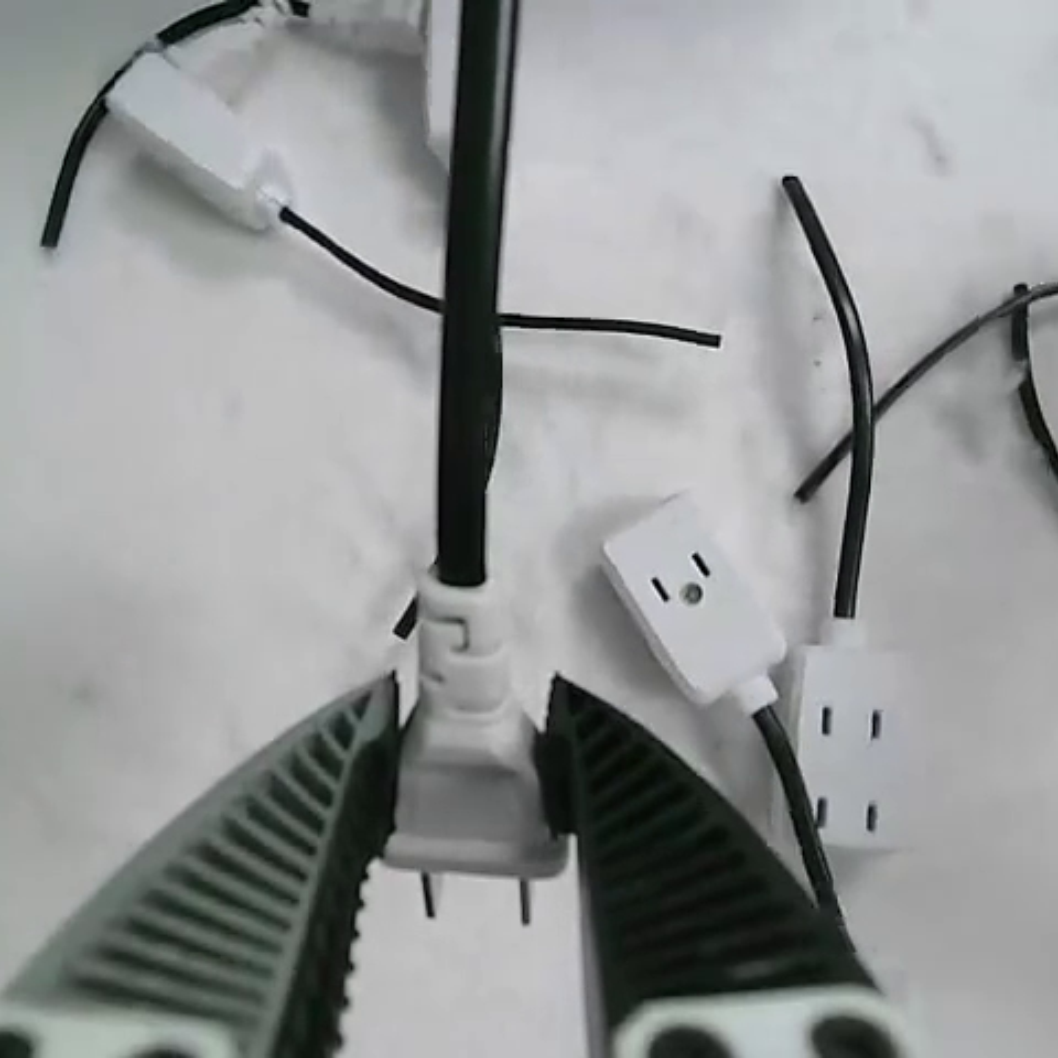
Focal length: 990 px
width of the plug seen at column 713, row 638? A rough figure will do.
30 millimeters

Estimate the physical length of the plug seen at column 713, row 638 from the picture. A rough figure will do.
58 millimeters

Could you estimate how far the plug seen at column 713, row 638 is from the camera? A rough figure will do.
262 millimeters

